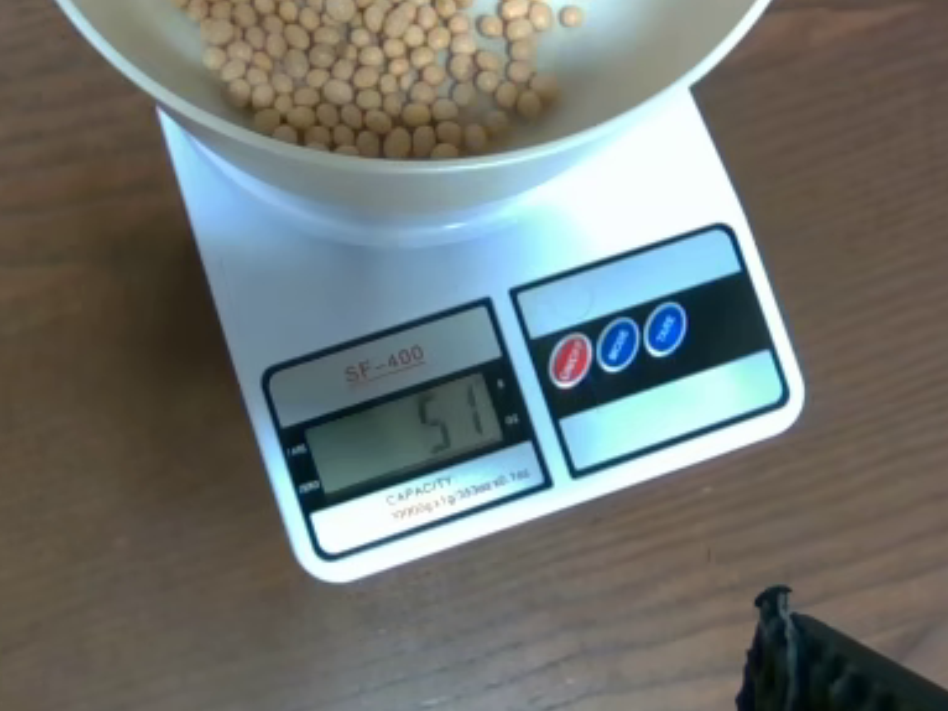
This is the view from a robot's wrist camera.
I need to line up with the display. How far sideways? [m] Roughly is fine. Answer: Should be 0.02 metres right.
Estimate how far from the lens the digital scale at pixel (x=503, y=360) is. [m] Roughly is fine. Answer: 0.22 metres or so.
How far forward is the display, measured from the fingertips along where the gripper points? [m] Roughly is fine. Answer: About 0.12 metres, forward only.
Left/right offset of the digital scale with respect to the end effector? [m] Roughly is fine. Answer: Maybe 0.04 metres right.
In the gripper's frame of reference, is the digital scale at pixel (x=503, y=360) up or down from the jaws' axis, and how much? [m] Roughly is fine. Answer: Shift 0.02 metres down.
